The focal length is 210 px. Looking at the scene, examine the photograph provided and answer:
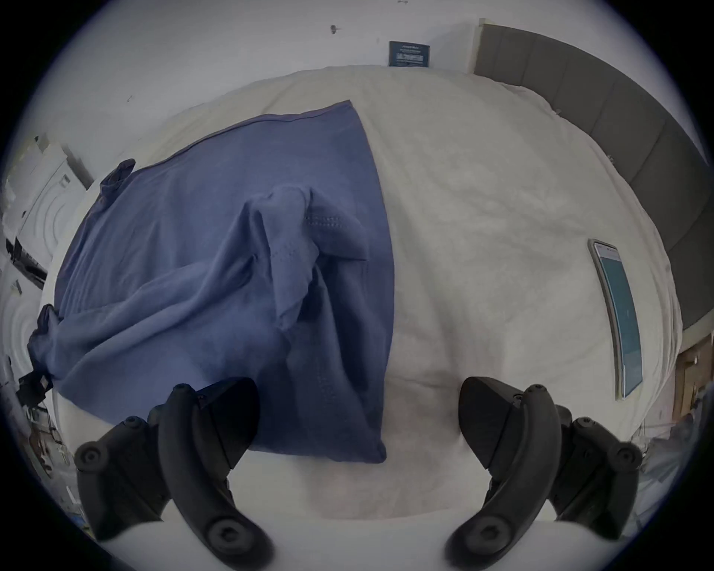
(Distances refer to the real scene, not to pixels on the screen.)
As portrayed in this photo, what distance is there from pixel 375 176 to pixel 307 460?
0.584 ft

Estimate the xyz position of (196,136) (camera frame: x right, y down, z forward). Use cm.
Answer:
(-26.3, -24.5, 22.2)

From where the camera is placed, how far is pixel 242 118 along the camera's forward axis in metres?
0.225

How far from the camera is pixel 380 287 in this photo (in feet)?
0.354

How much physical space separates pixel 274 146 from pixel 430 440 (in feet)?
0.854

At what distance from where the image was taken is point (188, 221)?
13.7cm

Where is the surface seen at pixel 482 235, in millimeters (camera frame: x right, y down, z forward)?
(83, -33, 122)

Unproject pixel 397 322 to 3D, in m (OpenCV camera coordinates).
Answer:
(0.020, 0.018, 0.101)

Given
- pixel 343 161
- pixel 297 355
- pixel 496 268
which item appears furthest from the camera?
pixel 343 161

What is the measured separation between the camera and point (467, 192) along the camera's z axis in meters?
0.139

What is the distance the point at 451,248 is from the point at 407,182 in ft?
0.202

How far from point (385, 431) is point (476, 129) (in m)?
0.313

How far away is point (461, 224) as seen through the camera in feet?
0.411

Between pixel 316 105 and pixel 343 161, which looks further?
pixel 316 105

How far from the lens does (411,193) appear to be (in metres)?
0.136

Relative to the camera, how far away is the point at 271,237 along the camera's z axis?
8.5 cm

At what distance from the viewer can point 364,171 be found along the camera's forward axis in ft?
0.476

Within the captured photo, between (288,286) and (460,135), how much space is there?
0.240 meters

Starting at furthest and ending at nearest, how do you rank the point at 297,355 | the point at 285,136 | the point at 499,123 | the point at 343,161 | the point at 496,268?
the point at 499,123
the point at 285,136
the point at 343,161
the point at 496,268
the point at 297,355

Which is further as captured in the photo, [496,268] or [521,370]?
[496,268]

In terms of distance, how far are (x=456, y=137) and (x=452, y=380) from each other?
9.19 inches

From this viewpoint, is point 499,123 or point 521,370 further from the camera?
point 499,123

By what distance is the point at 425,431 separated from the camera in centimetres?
8.0
